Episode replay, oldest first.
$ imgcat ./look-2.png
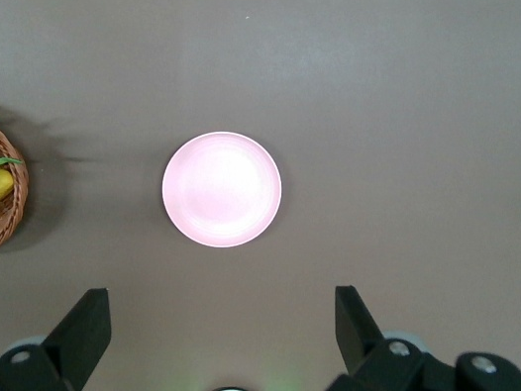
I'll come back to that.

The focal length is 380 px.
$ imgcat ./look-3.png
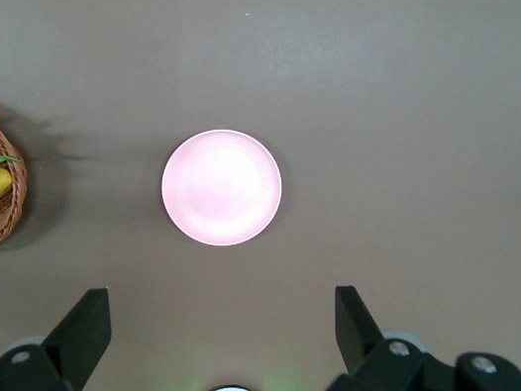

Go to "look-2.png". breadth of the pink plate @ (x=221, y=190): 0.199 meters.
